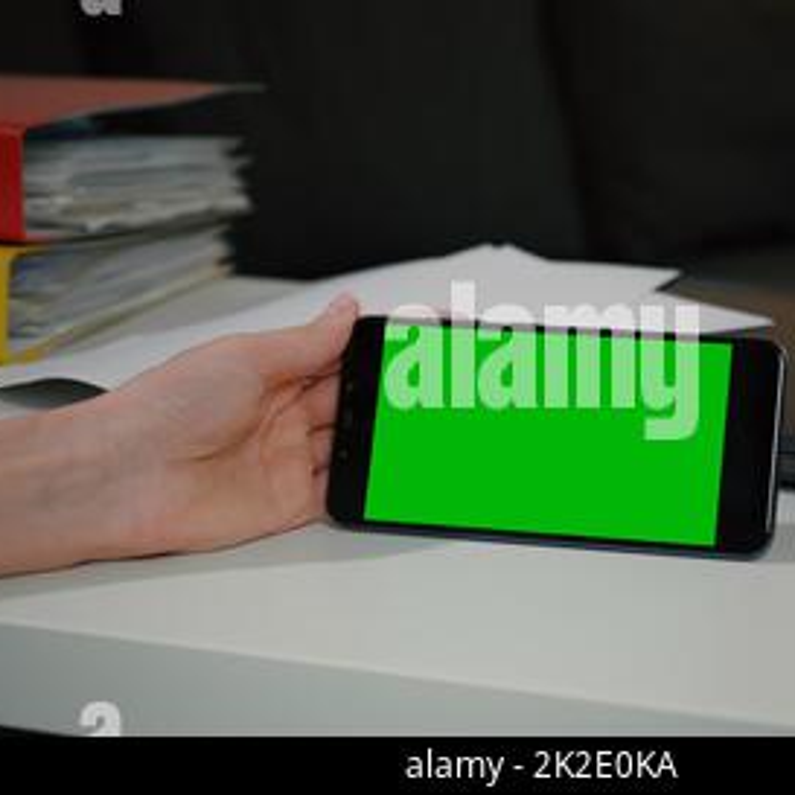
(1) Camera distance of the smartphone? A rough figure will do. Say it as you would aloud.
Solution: Ninety-three centimetres.
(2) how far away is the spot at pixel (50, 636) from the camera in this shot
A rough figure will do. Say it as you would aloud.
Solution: Eighty-four centimetres.
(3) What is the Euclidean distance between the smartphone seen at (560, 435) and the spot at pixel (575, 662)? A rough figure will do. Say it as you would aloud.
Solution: Thirteen centimetres.
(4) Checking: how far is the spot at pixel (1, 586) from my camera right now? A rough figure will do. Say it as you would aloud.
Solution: Eighty-eight centimetres.
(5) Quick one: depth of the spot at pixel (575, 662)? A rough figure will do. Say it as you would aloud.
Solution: Eighty-two centimetres.
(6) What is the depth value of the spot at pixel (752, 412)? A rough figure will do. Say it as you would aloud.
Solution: Ninety-one centimetres.
